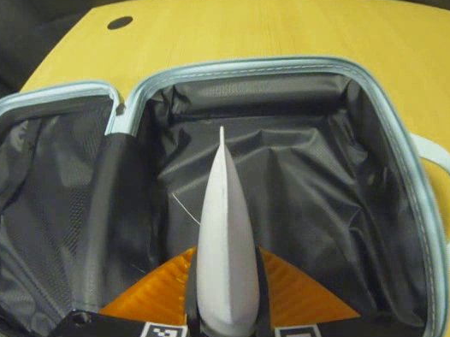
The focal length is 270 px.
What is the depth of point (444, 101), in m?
0.294
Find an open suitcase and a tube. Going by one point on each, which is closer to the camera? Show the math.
Open suitcase: pixel (413, 172), depth ≈ 16.2 cm
Tube: pixel (225, 240), depth ≈ 10.1 cm
Comparison: 10.1 < 16.2
Answer: tube
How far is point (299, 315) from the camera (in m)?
0.077
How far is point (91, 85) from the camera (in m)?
0.242
